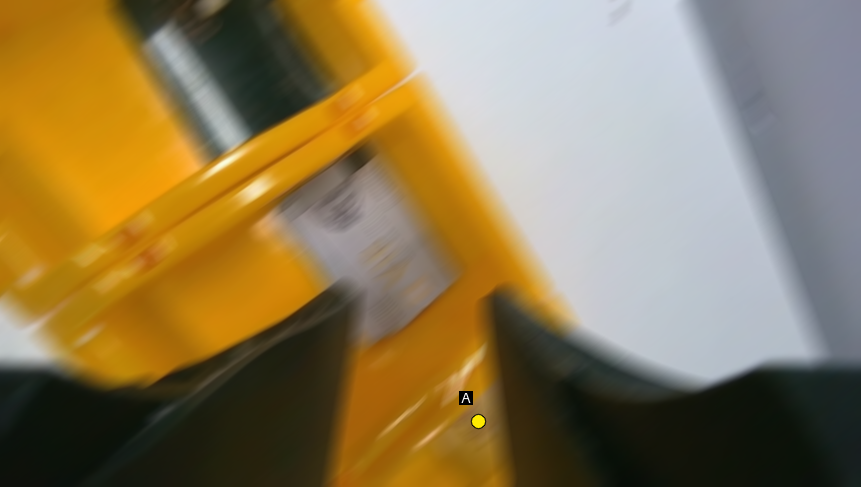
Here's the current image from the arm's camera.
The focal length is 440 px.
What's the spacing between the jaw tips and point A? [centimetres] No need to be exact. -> 17
